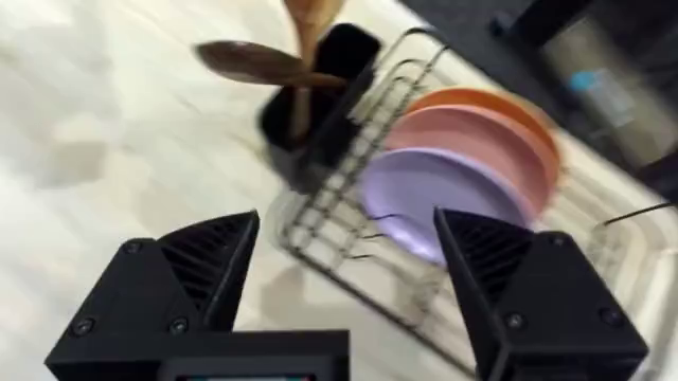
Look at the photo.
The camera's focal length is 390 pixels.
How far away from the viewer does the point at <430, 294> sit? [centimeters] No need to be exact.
46
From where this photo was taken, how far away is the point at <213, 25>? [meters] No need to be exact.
0.50
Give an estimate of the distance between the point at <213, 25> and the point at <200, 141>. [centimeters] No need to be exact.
16
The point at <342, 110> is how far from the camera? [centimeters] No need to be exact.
39
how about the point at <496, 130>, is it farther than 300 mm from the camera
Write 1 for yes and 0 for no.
1
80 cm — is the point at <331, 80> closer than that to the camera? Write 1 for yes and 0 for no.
1
